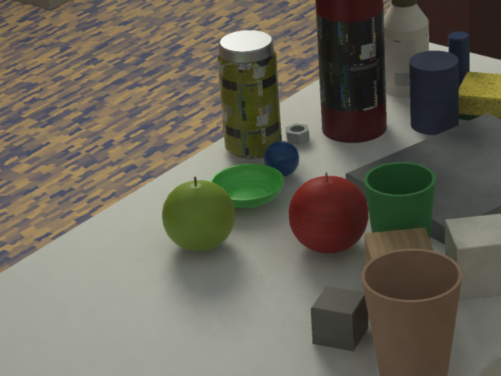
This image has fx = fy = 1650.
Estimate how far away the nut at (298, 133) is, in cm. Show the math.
True size ≈ 2.6 cm
Edges: (286, 133), (308, 133)
Size in pixels = 308 - 286 = 22 px
Distance = focal length × true size / size in pixels = 1650 × 2.6 / 22 = 195.0 cm
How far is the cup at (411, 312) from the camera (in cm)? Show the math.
True size ≈ 7.7 cm
Edges: (368, 312), (456, 312)
Size in pixels = 456 - 368 = 88 px
Distance = focal length × true size / size in pixels = 1650 × 7.7 / 88 = 144.4 cm
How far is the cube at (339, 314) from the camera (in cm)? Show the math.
True size ≈ 5.5 cm
Edges: (334, 347), (344, 289)
Size in pixels = √((344 - 334)² + (347 - 289)²) = 59 px
Distance = focal length × true size / size in pixels = 1650 × 5.5 / 59 = 153.8 cm
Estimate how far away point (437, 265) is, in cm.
146.9
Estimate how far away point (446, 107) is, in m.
1.879
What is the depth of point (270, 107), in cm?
184.3
